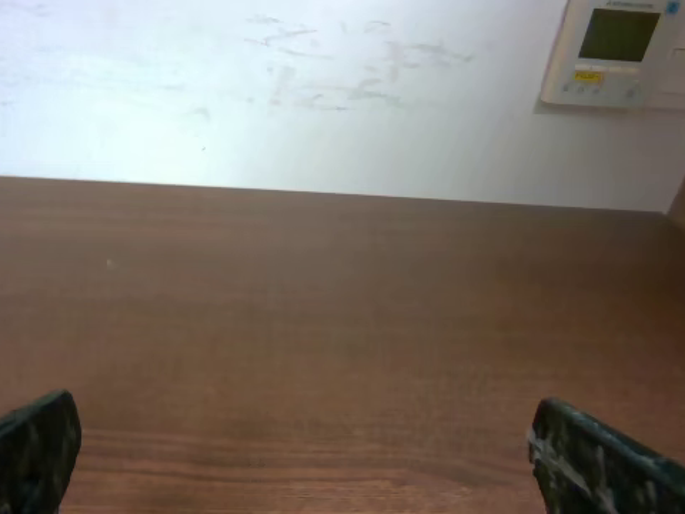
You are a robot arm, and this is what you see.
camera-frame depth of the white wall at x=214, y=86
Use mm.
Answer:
About 544 mm.
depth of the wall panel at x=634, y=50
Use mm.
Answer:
About 573 mm.
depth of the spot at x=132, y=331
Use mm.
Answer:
About 350 mm.
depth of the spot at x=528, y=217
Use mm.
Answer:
About 627 mm.
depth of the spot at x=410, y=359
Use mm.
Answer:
About 363 mm.
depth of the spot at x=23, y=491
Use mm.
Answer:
About 73 mm.
